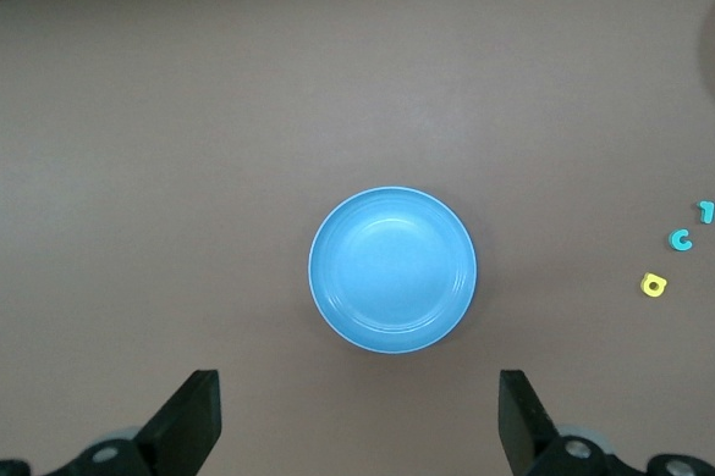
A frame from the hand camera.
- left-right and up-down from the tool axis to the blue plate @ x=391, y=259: Right by 0.01m; down by 0.04m.
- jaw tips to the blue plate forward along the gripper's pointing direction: 0.41m.
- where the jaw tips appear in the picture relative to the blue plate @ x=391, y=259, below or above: Below.
